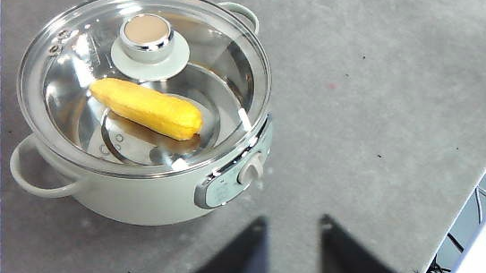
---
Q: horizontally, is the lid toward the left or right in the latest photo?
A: left
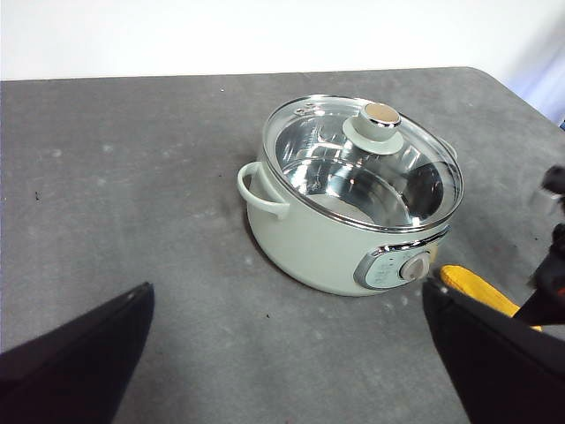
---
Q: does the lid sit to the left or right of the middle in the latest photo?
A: right
